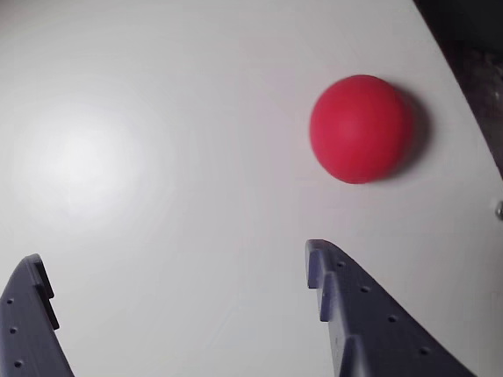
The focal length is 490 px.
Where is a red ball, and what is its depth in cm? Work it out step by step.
Position in the image: (361, 129)
Opposite edges: (363, 75), (363, 183)
Apparent span = 183 − 75 = 108 px
Actual span ≈ 5.8 cm
Depth = focal length × actual span / apparent span = 490 × 5.8 / 108 = 26.3 cm
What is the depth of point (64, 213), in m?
0.297
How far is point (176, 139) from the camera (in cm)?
30.3
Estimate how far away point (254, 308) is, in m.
0.292
